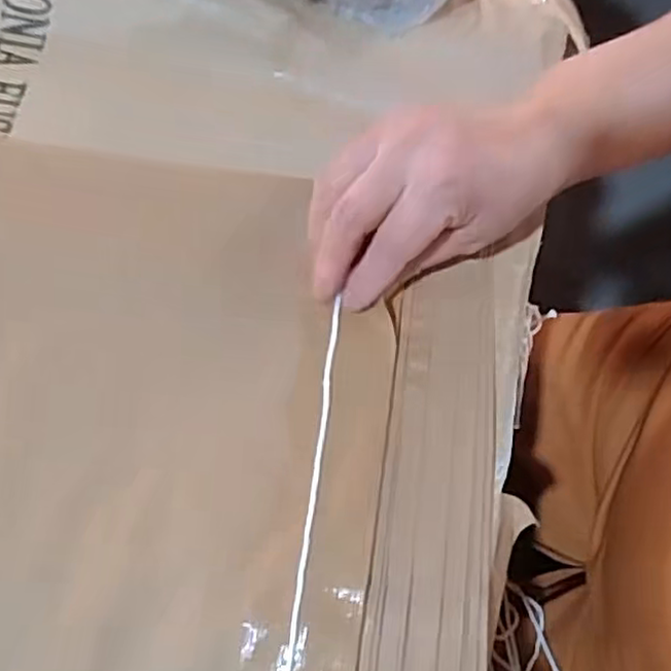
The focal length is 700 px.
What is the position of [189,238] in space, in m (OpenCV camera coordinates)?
(-0.068, -0.045, 0.352)

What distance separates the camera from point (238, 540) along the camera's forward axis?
0.312 metres

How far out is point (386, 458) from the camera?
322mm

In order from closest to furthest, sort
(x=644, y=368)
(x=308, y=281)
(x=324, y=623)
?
1. (x=324, y=623)
2. (x=308, y=281)
3. (x=644, y=368)

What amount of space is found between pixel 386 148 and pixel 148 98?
17.0 centimetres

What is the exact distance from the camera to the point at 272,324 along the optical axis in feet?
1.110

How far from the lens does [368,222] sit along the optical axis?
316mm

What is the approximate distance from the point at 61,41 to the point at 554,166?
298mm

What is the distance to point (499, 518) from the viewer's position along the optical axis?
322 mm

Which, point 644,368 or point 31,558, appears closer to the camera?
point 31,558

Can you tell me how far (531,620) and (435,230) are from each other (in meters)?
0.274

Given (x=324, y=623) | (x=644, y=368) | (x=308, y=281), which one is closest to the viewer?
(x=324, y=623)

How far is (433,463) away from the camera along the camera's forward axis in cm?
32.4

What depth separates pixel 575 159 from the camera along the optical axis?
316 mm

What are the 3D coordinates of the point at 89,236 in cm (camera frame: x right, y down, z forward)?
(-11.5, -4.6, 35.2)

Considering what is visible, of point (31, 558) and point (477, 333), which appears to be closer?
point (31, 558)

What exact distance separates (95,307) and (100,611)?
0.440 ft

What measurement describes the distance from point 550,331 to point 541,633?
199mm

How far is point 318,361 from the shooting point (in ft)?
1.095

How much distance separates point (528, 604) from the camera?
1.446 ft

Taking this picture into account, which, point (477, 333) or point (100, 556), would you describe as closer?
point (100, 556)

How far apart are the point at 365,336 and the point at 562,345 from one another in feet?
0.626

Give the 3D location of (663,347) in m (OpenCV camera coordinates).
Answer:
(0.208, 0.009, 0.424)
